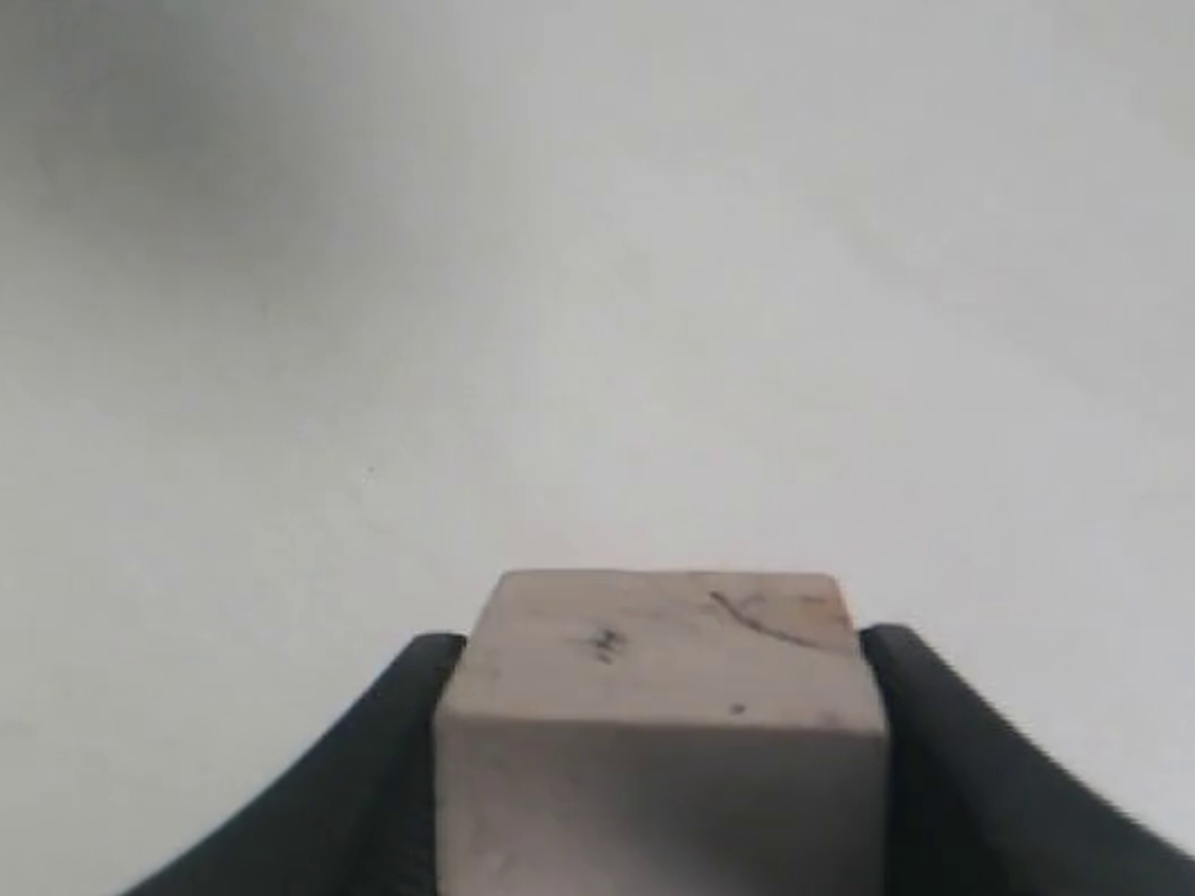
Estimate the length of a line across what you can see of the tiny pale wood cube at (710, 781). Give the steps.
Actual span ≈ 4.0 cm
Opposite edges: (437, 781), (883, 781)
Apparent span = 883 - 437 = 446 px
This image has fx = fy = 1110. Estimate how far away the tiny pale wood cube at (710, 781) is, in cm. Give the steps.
Depth = focal length × actual span / apparent span = 1110 × 4.0 / 446 = 10.0 cm
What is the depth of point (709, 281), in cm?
19.0
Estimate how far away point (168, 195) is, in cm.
18.4
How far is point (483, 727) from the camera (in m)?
0.102
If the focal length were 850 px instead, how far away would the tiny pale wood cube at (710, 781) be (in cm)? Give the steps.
Depth = focal length × actual span / apparent span = 850 × 4.0 / 446 = 7.6 cm
